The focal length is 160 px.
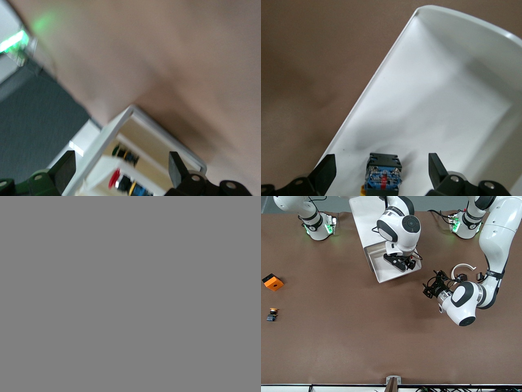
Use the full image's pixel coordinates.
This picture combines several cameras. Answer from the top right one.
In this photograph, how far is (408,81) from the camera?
17.5 centimetres

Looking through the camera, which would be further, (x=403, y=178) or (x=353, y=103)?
(x=353, y=103)

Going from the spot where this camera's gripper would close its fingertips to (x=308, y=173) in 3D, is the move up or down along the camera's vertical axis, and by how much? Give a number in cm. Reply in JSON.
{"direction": "down", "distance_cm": 9.5}

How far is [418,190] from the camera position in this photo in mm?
192

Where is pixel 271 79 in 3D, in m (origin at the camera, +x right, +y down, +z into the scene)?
(-0.227, -0.035, 0.293)

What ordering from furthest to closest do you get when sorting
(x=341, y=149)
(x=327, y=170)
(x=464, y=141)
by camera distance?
(x=464, y=141)
(x=341, y=149)
(x=327, y=170)

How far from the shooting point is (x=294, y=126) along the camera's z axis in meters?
0.311

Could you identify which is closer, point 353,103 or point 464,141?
point 464,141

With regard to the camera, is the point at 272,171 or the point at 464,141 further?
the point at 272,171

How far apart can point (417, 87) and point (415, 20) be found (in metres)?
0.070

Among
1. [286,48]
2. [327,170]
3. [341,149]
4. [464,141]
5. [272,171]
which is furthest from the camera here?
[272,171]

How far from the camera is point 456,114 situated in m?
0.187

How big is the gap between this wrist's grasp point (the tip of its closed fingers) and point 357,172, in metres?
0.040

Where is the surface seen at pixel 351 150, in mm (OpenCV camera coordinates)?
(-44, 56, 171)

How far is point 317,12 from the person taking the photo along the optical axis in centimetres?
28.6

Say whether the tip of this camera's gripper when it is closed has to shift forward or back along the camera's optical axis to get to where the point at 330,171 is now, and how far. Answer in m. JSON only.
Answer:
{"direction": "back", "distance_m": 0.028}

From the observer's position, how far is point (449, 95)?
0.184m

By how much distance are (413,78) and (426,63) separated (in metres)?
0.022

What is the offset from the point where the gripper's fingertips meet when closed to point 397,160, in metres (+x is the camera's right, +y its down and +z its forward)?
(0.016, 0.007, 0.007)

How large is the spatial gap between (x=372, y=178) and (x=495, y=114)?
0.531 feet

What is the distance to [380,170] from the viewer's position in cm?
15.2

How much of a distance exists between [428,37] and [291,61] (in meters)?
0.259

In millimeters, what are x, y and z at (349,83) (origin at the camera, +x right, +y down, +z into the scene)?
(-85, -30, 312)

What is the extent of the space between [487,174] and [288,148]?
34.8 cm

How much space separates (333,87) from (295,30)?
123mm

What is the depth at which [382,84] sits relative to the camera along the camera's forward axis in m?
0.170

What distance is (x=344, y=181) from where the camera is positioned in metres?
0.175
